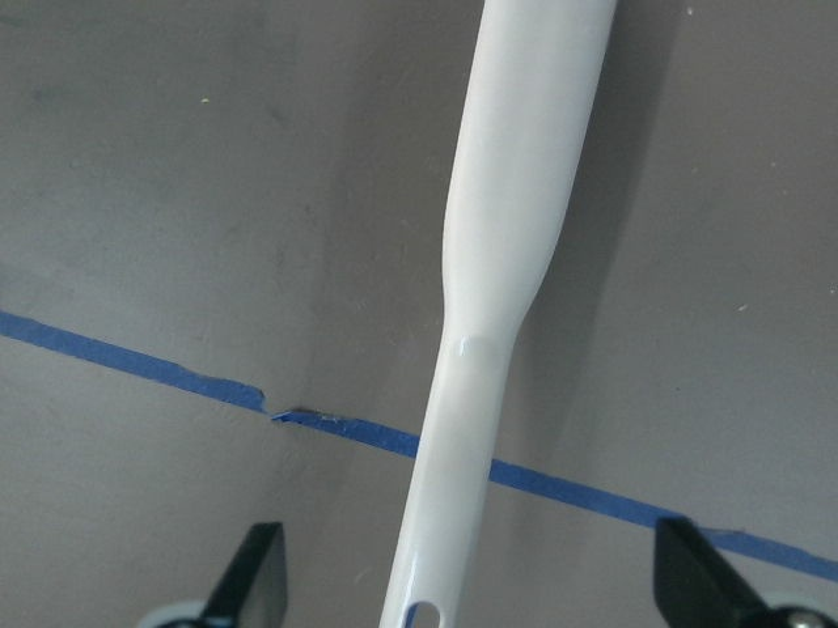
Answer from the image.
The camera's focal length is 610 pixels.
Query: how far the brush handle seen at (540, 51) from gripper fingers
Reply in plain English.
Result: Right now, the brush handle seen at (540, 51) is 5.5 inches from the gripper tips.
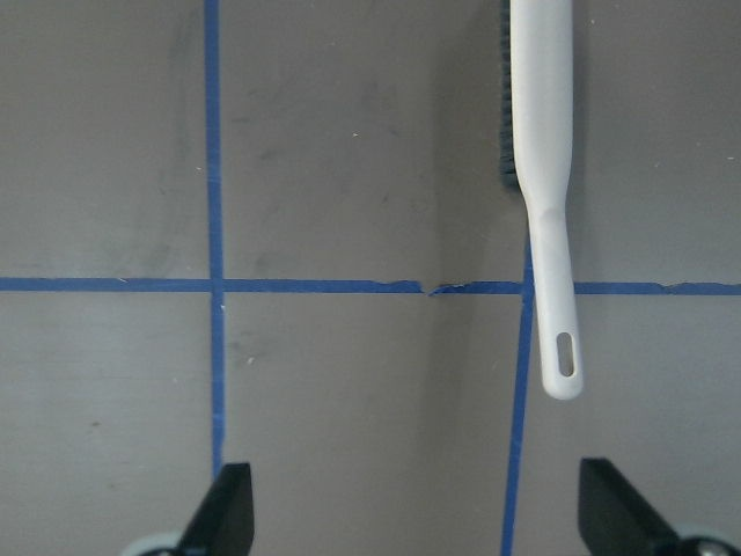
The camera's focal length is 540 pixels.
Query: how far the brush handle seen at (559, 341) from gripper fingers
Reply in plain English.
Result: Right now, the brush handle seen at (559, 341) is 9.1 inches from the gripper tips.
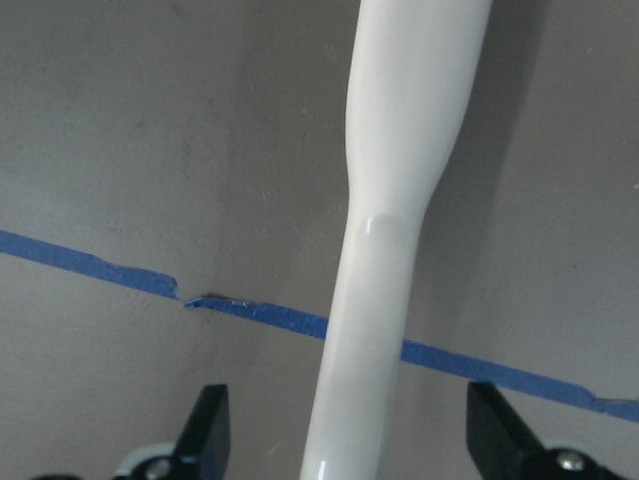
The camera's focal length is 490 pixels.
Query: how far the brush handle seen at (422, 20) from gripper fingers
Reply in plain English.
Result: Right now, the brush handle seen at (422, 20) is 4.7 inches from the gripper tips.
